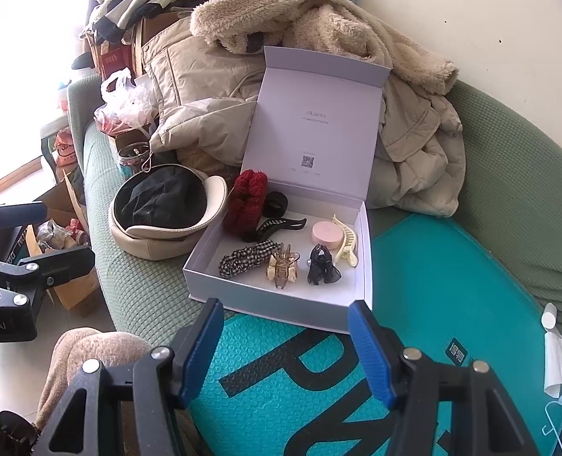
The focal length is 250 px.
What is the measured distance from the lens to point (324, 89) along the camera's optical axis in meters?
0.410

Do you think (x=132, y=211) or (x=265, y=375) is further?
(x=132, y=211)

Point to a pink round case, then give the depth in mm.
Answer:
(326, 234), 396 mm

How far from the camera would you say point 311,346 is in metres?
0.280

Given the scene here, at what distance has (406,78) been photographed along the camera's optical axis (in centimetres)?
45.8

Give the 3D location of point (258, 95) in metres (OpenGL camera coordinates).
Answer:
(-0.042, 0.247, -0.422)

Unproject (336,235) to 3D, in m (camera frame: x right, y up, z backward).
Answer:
(0.089, -0.013, -0.394)

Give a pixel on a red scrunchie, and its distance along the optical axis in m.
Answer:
(246, 199), 0.386 m

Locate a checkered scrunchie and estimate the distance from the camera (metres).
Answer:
[248,259], 0.336 metres

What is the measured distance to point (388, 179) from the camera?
46.8 centimetres

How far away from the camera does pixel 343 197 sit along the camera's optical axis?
0.425 m

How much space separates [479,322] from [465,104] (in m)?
0.485

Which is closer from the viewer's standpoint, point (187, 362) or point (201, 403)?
point (187, 362)

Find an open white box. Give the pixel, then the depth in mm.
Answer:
(254, 300), 282 mm

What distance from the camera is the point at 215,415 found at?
0.674 ft

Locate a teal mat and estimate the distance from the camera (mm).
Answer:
[431, 302], 340 mm

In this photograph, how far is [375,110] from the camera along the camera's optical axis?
1.329 feet

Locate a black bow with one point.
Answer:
(321, 267)

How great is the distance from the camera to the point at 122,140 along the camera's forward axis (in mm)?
436

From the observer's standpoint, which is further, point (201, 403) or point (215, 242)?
point (215, 242)

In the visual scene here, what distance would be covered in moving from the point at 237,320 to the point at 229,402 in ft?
0.343

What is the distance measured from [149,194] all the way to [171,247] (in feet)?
0.336

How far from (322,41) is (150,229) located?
423mm
